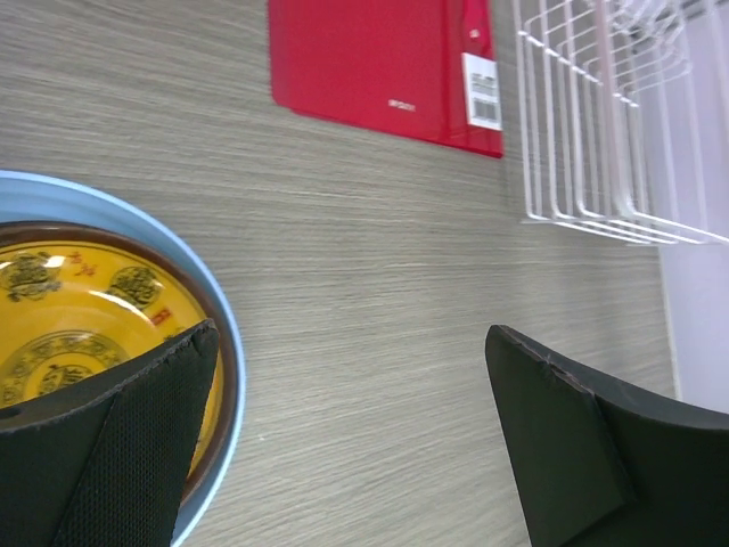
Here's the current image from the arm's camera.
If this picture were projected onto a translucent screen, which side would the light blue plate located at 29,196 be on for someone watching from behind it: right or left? Right.
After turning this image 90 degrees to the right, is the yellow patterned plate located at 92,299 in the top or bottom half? Top.
